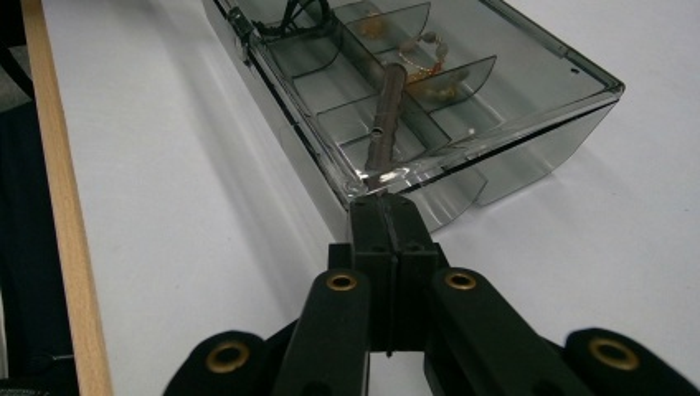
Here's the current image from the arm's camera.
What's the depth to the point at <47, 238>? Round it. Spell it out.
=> Twenty-three centimetres.
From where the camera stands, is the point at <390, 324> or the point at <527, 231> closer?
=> The point at <390, 324>.
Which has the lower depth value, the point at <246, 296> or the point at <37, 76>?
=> The point at <246, 296>.
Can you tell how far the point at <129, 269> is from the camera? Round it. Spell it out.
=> Fourteen centimetres.
